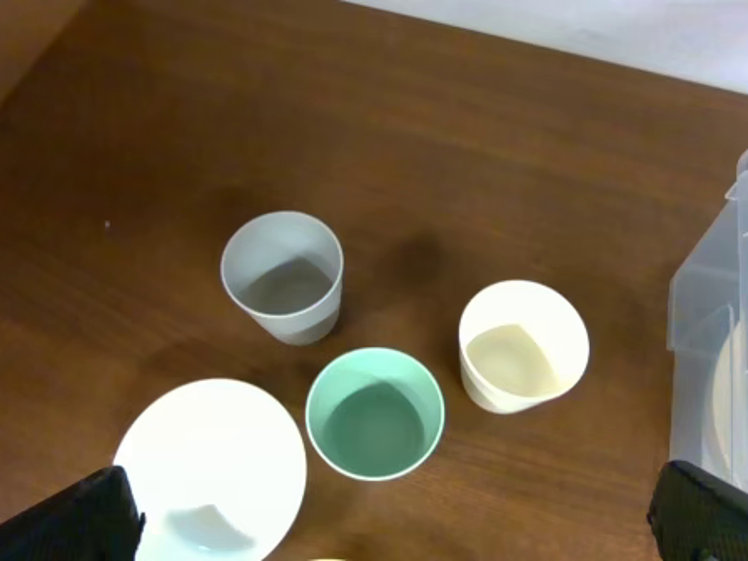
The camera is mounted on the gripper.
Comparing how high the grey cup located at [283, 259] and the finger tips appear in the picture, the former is higher.
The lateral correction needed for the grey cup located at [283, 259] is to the left.
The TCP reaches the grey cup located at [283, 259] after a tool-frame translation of 8.7 cm left, 7.5 cm down and 30.1 cm forward.
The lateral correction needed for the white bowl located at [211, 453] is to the left.
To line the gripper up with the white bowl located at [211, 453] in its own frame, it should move 13.2 cm left and 18.8 cm down.
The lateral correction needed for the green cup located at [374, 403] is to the left.
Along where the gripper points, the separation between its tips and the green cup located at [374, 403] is 24.2 cm.
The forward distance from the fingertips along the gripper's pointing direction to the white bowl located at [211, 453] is 22.1 cm.
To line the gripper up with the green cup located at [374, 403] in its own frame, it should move 1.8 cm left and 16.0 cm down.
